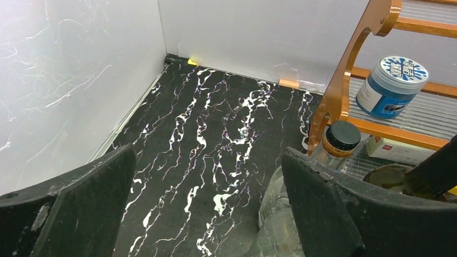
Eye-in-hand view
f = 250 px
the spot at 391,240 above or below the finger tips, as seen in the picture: below
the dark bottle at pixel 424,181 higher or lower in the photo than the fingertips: lower
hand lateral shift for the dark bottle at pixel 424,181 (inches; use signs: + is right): 7
